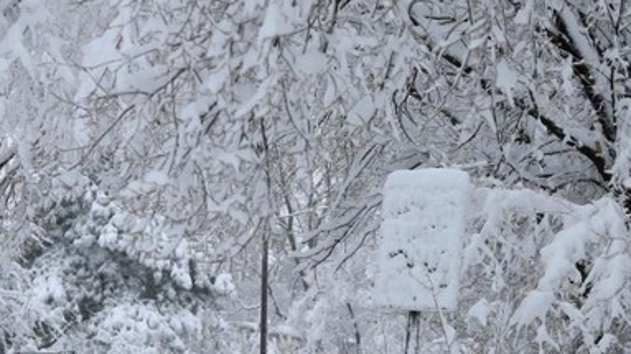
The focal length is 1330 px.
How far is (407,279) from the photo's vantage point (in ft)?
25.2

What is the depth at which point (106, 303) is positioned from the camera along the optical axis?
144 feet

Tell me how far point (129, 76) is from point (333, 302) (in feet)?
24.1

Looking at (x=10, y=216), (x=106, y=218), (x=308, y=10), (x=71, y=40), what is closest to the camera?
(x=308, y=10)

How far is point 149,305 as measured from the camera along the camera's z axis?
44357 mm

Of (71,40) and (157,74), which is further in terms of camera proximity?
(71,40)

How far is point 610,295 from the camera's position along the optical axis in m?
7.28

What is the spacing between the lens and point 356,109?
8.00 meters

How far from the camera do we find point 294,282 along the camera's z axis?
1337 centimetres

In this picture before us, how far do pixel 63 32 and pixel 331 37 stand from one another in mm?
2683

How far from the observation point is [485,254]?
29.8 ft

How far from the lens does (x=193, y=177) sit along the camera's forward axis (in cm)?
738

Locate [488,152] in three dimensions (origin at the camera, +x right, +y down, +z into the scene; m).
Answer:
(1.41, -0.20, 10.89)

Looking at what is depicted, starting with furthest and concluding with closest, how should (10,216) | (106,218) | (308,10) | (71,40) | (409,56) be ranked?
(106,218)
(10,216)
(71,40)
(409,56)
(308,10)

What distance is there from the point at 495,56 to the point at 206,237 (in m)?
3.75

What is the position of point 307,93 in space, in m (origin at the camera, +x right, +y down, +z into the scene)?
(-0.05, -0.47, 7.50)

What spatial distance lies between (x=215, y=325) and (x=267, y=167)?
128 feet

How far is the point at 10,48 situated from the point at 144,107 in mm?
1926

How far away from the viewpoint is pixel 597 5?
10466 mm

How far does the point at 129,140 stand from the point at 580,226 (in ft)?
8.99

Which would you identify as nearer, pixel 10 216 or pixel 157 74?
pixel 157 74

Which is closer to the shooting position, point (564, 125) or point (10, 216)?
point (564, 125)

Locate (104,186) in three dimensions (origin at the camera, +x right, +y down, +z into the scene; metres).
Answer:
(-1.70, 0.08, 10.77)
